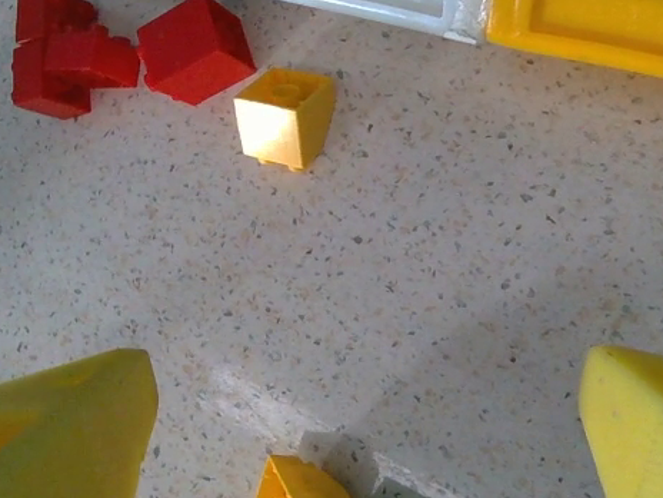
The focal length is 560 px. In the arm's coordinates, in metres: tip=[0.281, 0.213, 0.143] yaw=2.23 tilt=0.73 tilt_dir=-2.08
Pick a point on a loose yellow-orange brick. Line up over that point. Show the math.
Loose yellow-orange brick: at (286, 116)
Going straight down, the gripper lands at: (478, 324)
Error right in the picture ≈ -0.067 m
Error up in the picture ≈ 0.081 m
Picture right, in the arm's axes = (cos(yaw), sin(yaw)) = (cos(2.23), sin(2.23)) = (-0.612, 0.790)
Picture up, in the arm's axes = (-sin(yaw), cos(yaw)) = (-0.790, -0.612)
Move = error right × picture right + error up × picture up = -0.067 × (-0.612, 0.790) + 0.081 × (-0.790, -0.612) = (-0.023, -0.103) m
Target = tip + move = (0.281, 0.213) + (-0.023, -0.103) = (0.258, 0.110) m
Length of the move = √((-0.023)² + (-0.103)²) = 0.106 m
Lined up before the move (within 0.02 m)? 0.106 ≥ 0.02, so no
